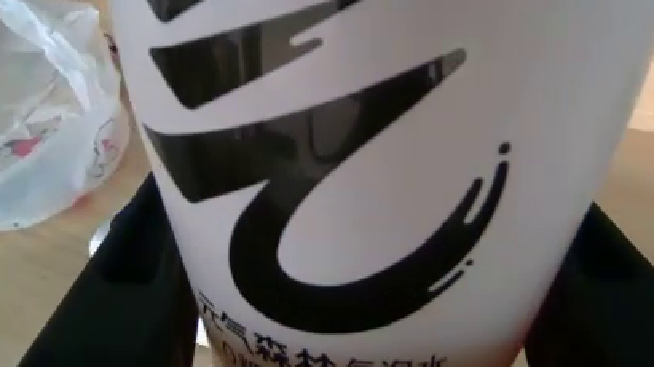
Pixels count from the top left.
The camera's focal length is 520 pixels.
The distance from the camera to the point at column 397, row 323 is 72 millimetres.
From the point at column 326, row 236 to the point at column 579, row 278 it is 44 millimetres.
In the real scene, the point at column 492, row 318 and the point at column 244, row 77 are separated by 49 millimetres, point to point.
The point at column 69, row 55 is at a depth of 506 millimetres.
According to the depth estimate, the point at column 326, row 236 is 64 millimetres from the camera.
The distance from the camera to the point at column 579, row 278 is 83 millimetres.
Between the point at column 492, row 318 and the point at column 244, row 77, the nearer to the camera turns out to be the point at column 244, row 77.
